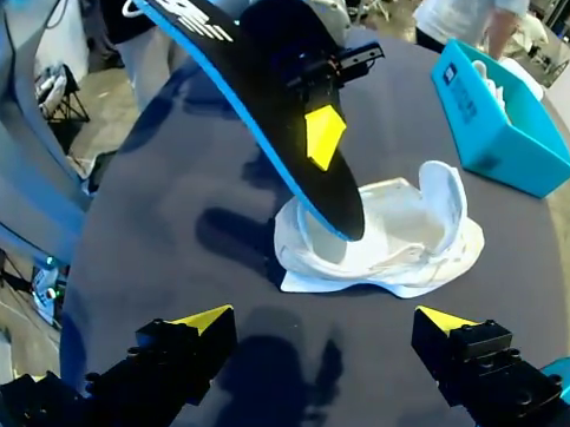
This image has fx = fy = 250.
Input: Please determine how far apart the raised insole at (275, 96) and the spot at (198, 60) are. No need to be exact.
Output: About 2 inches
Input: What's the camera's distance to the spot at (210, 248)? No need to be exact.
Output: About 12 inches
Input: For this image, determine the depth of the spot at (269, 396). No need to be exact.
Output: About 9 inches
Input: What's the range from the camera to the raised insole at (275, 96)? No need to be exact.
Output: About 5 inches
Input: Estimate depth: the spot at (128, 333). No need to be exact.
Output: About 10 inches
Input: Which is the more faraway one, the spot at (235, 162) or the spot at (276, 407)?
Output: The spot at (235, 162)
